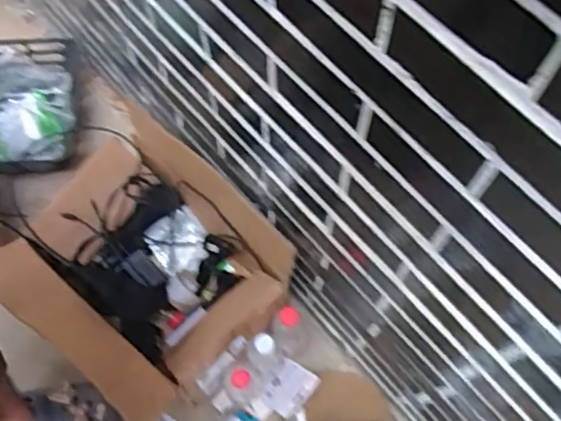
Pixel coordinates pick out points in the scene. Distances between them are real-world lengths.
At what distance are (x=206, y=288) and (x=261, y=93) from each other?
24.85 inches

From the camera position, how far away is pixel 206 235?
1.283 m

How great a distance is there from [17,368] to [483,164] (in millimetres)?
973

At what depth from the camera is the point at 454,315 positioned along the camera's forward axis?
670mm

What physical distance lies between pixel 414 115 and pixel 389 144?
6.5 cm

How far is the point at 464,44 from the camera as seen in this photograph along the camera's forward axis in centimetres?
39.4

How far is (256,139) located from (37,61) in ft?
2.507

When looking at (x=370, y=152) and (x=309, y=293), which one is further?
(x=309, y=293)

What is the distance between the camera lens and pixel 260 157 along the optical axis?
2.786 feet

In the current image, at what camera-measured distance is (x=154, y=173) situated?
125.9cm

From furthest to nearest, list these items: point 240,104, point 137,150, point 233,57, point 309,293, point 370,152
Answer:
point 137,150 > point 309,293 > point 240,104 > point 233,57 > point 370,152

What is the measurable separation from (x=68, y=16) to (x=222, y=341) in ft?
2.422

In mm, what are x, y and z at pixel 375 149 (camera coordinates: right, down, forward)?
(88, -56, 581)

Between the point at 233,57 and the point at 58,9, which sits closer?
the point at 233,57

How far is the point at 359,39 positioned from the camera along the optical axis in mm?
481

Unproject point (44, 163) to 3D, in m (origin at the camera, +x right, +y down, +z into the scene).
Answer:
(-0.501, -0.101, 1.312)

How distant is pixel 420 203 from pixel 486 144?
141mm

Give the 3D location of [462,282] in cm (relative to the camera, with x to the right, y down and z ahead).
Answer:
(17.7, 7.0, 61.2)

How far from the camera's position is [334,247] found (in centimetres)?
84.5

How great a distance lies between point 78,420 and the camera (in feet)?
3.702

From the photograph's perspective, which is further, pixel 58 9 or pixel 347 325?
pixel 58 9

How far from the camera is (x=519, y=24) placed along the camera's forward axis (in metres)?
0.347

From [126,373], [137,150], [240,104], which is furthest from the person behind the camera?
[137,150]
